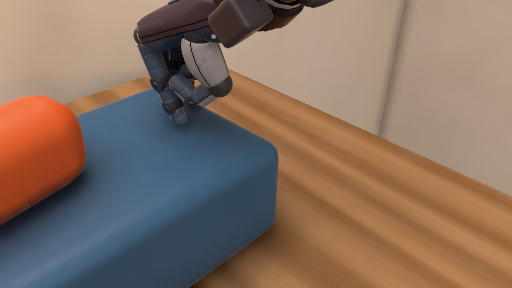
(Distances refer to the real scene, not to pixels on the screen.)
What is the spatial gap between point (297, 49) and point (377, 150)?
1.725 feet

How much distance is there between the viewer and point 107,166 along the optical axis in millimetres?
322

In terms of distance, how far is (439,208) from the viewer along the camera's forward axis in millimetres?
428

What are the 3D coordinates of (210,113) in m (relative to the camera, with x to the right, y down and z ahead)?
(-0.039, -0.026, 0.389)

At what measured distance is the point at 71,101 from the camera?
590 mm

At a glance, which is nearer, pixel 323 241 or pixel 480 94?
pixel 323 241

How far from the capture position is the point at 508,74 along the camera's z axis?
112.6cm

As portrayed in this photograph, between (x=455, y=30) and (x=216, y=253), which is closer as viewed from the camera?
(x=216, y=253)

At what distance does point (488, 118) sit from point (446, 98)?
121mm

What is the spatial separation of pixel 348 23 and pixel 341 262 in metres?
0.830

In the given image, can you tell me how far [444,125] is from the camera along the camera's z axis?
130.2 centimetres

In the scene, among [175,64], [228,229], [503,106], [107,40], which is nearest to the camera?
[228,229]

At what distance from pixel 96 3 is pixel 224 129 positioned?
1.200 feet

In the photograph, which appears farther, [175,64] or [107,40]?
[107,40]

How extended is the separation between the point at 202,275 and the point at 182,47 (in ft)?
0.551

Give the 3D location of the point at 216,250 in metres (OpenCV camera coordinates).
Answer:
(-0.030, 0.080, 0.341)

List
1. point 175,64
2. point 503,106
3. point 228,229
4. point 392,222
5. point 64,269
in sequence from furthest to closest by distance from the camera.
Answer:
point 503,106, point 392,222, point 175,64, point 228,229, point 64,269

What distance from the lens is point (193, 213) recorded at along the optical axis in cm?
30.3

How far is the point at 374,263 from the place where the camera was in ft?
1.213

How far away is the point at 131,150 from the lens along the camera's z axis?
0.339 m

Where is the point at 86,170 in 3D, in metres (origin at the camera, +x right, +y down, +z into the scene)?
(-0.118, 0.018, 0.318)

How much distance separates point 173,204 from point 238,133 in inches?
3.62

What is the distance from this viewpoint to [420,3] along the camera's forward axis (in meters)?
1.216
